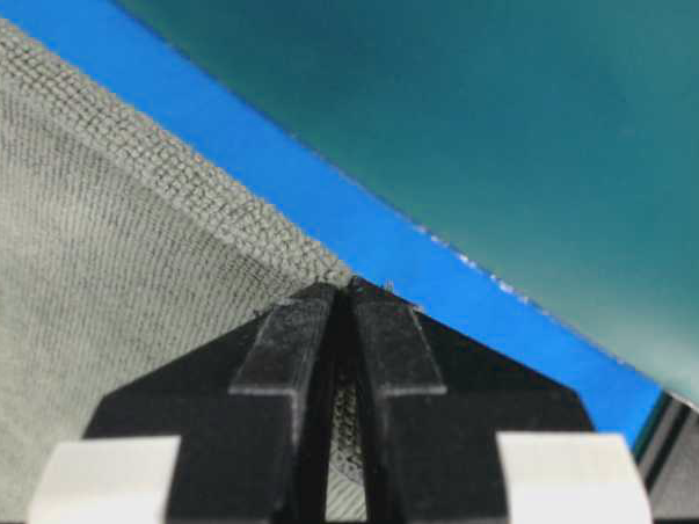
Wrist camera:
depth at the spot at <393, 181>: 445 mm
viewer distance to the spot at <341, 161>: 450 mm
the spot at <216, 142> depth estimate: 434 mm
